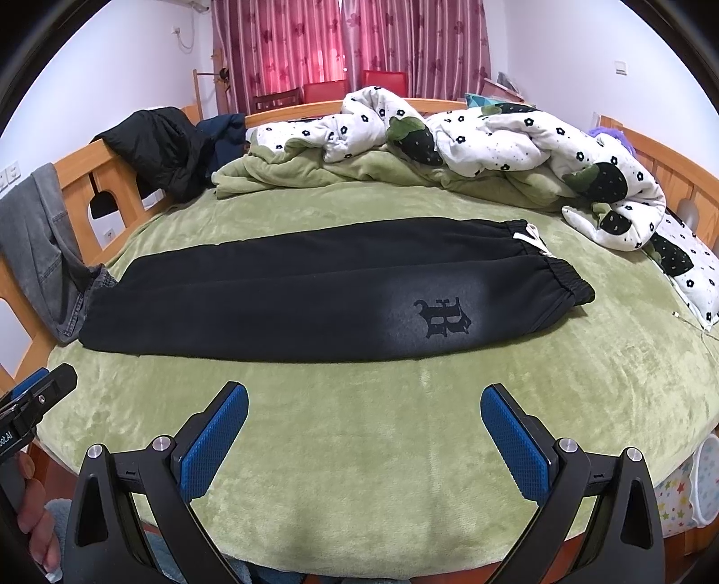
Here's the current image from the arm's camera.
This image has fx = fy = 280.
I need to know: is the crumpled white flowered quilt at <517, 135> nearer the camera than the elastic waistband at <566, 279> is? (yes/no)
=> no
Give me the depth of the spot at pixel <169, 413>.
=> around 26.3 cm
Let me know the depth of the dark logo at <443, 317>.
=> around 33.6 cm
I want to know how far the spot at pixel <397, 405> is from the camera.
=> around 27.8 cm
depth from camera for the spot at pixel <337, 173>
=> around 77.3 cm
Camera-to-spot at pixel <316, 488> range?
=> around 21.3 cm
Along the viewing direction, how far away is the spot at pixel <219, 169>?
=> around 81.9 cm
